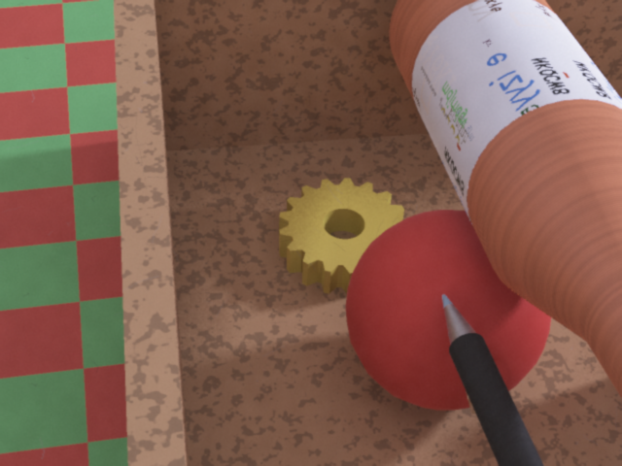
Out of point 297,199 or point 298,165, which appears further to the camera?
point 298,165

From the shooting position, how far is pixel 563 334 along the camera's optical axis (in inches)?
17.73

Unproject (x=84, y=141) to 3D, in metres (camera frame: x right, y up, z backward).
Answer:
(-0.100, 0.040, -0.519)

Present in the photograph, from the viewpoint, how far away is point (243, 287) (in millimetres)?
461

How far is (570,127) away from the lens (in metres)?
0.339

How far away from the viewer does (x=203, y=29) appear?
0.467 metres

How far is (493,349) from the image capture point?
0.381 m

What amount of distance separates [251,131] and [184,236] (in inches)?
2.39

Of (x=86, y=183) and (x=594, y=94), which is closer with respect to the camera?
(x=594, y=94)

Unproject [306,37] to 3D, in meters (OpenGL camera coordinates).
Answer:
(-0.002, 0.079, -0.477)

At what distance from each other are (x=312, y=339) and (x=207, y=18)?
13.2cm

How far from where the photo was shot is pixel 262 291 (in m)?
0.460

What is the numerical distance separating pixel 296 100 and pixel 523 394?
0.519 ft

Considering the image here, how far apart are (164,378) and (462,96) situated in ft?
0.484

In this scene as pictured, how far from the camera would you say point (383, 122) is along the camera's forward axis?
517 millimetres

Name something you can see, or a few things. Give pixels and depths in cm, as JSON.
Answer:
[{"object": "gear", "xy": [328, 217], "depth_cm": 47.4}]

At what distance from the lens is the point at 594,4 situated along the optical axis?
48.4 cm

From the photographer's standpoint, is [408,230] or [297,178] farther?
[297,178]
